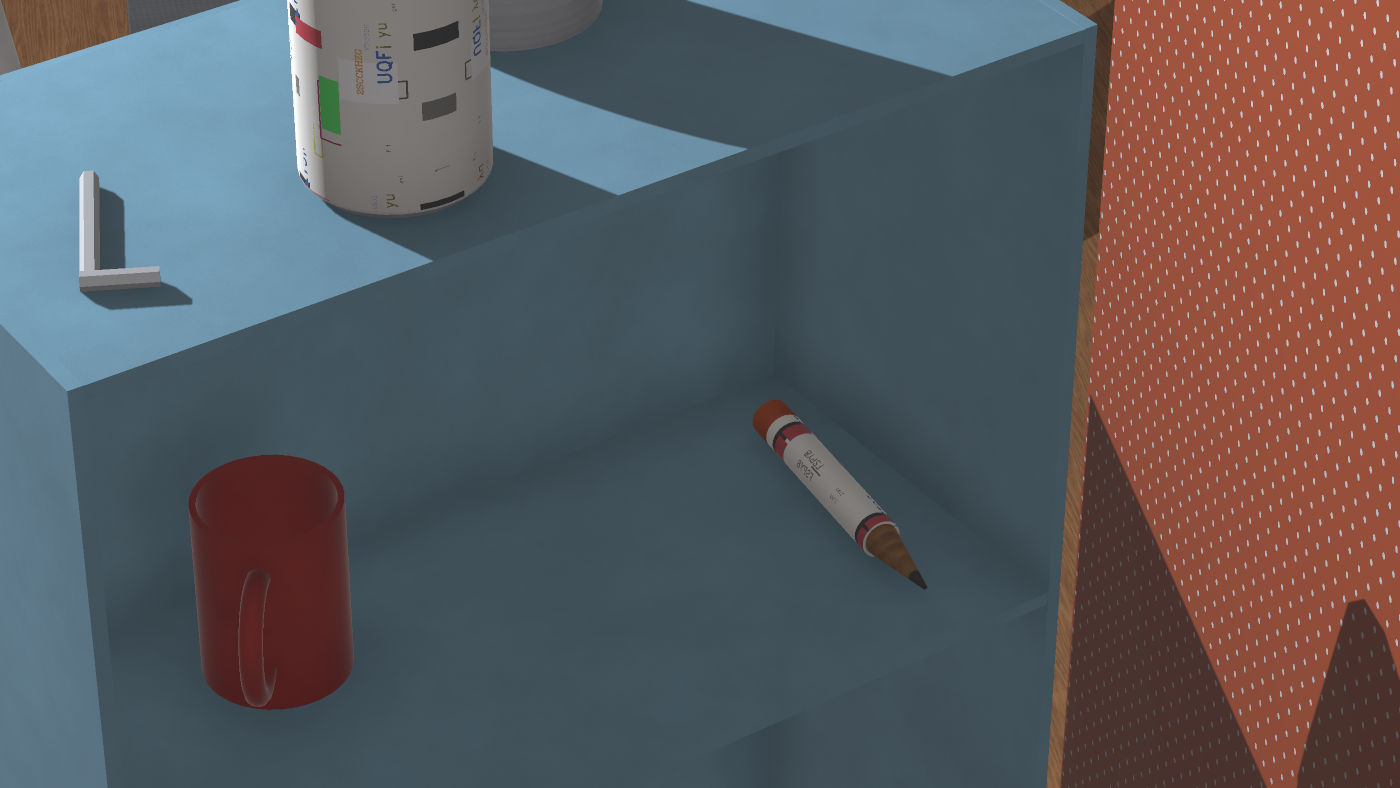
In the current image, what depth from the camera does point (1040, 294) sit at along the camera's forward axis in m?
1.732

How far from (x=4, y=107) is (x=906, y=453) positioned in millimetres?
479

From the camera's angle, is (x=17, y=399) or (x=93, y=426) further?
(x=93, y=426)

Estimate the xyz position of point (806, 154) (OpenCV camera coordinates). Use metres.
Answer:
(0.048, -0.109, 1.855)

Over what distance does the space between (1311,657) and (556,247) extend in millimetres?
757

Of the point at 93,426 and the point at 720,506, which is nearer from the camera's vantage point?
the point at 93,426

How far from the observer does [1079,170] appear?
5.516ft

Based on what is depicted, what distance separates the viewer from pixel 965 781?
1.918m

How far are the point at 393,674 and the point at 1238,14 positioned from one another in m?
0.886

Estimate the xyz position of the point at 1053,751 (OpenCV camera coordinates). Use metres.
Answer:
(0.308, 0.311, 3.555)

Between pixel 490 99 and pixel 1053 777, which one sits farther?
pixel 1053 777

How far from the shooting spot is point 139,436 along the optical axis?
1735mm

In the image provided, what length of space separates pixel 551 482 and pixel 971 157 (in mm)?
266

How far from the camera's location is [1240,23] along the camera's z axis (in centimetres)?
243.0

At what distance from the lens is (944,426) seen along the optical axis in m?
1.831

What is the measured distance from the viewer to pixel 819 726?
2021 millimetres

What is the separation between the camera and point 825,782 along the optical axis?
2.035m

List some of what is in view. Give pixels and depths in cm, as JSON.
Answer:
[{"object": "mug", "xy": [272, 581], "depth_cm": 169.6}]
